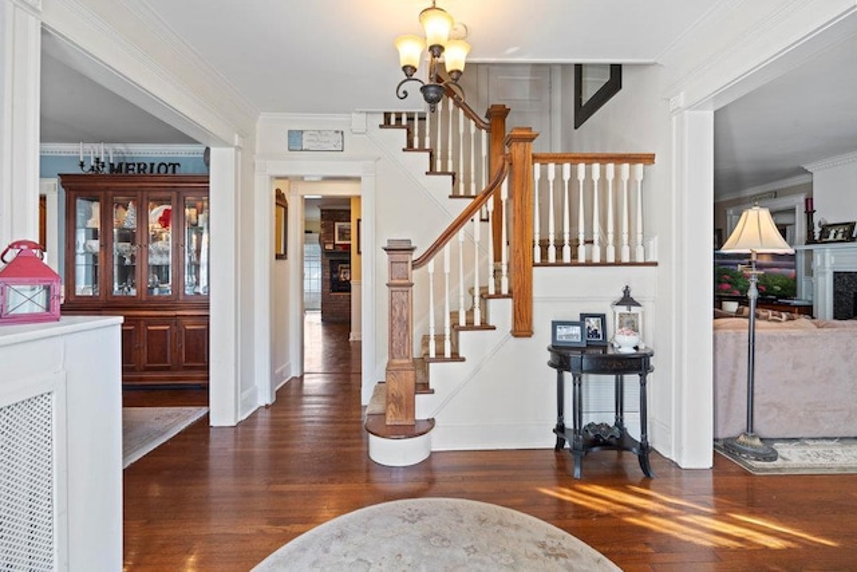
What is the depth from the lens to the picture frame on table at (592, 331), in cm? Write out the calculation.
Edge pixels: (593, 313), (593, 345)
Real size parallel to the image plane ≈ 21.6 cm
Size in the image = 345 − 313 = 32 px
Focal length ≈ 430 px
Depth = focal length × real size / size in the image = 430 × 21.6 / 32 = 290.2 cm
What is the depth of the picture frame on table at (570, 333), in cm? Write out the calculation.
Edge pixels: (551, 333), (585, 333)
Real size parallel to the image plane ≈ 22.5 cm
Size in the image = 585 − 551 = 34 px
Depth = focal length × real size / size in the image = 430 × 22.5 / 34 = 284.6 cm
